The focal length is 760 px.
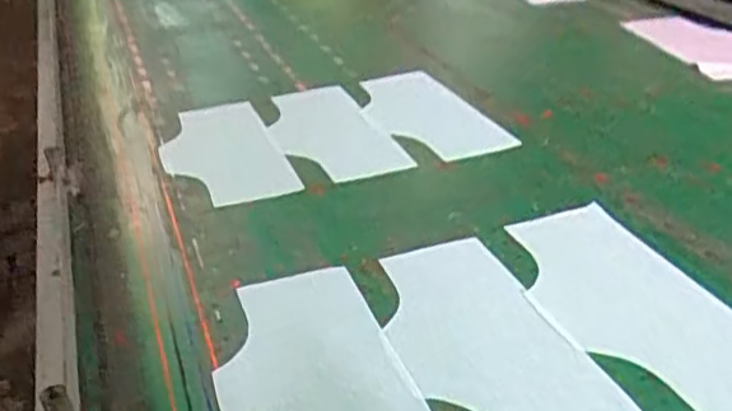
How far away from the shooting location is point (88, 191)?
3.612 feet

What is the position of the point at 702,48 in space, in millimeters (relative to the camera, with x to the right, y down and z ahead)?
(635, -297, 1491)

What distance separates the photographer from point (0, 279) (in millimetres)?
2554

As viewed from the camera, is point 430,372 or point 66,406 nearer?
point 66,406

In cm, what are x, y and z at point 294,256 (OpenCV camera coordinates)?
(-8.8, 6.3, 92.9)

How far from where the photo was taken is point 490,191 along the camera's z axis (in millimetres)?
1003

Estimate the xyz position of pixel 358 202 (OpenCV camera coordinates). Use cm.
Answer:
(-1.1, -0.3, 100.9)

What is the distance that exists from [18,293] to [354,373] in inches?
86.88

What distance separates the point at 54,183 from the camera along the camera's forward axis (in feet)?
3.541

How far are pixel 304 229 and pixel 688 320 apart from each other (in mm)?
450

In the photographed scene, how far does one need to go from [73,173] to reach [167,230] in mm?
204

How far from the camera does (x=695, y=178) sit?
105.5 centimetres

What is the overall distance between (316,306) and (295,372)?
0.323ft

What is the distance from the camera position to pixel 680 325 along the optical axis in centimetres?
75.7

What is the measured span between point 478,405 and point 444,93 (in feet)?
2.797

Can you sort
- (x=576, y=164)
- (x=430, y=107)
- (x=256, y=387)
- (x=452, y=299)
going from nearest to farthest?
(x=256, y=387)
(x=452, y=299)
(x=576, y=164)
(x=430, y=107)

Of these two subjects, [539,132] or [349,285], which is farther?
[539,132]

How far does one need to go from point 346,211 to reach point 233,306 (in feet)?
0.790

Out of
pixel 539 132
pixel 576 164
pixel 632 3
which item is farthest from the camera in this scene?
pixel 632 3

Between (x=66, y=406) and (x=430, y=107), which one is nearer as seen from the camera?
(x=66, y=406)

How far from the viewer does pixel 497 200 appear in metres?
0.985

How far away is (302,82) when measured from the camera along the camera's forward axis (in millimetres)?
1545

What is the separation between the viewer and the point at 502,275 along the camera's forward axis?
843mm
